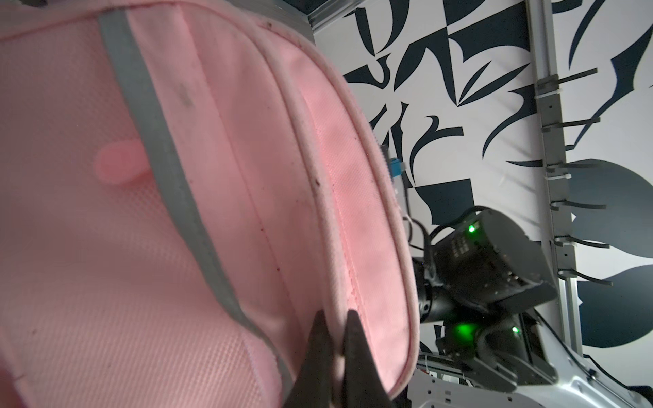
Input: Depth ordering question: the point at (491, 326) in front of the point at (482, 234) relative to the camera? Return JSON.
Output: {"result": false}
Input: what depth is the point at (317, 305) at
(Unit: inches) Return JSON.
Output: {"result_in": 3.7}
Input: Give the 3D distance separating the point at (411, 174) and the point at (508, 302). (Unit: inches) Return JSON.
Output: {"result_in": 18.6}
Input: For this image, determine the depth of the point at (379, 29). (Unit: inches) Return JSON.
Output: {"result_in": 22.6}
Input: How far apart, point to point, are the point at (482, 234) and the point at (317, 305)? (Unit: inches) Return JSON.
Output: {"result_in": 4.9}
Input: Distance of the point at (491, 326) relative to the point at (471, 286)? (Unit: inches) Return JSON.
Output: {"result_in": 2.1}
